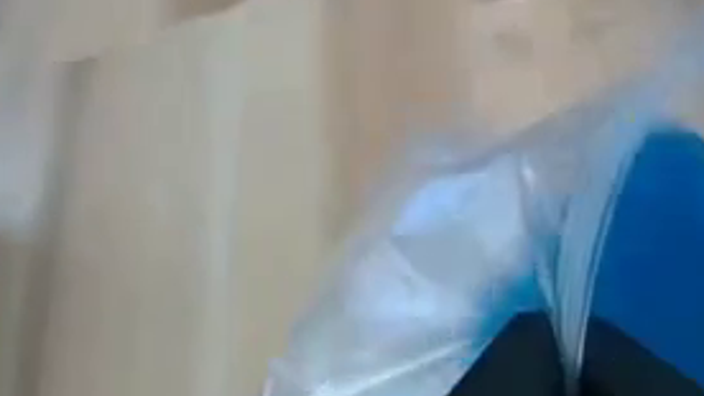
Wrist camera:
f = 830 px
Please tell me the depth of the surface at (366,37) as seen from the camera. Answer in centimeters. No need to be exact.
I'd say 29 cm.

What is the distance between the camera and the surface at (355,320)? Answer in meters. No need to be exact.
Roughly 0.25 m from the viewpoint.

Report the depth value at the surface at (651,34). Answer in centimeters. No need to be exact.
I'd estimate 24 cm.

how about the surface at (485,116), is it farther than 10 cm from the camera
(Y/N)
Y.

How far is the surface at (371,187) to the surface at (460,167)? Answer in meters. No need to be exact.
Roughly 0.03 m.

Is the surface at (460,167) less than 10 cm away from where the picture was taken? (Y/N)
N.

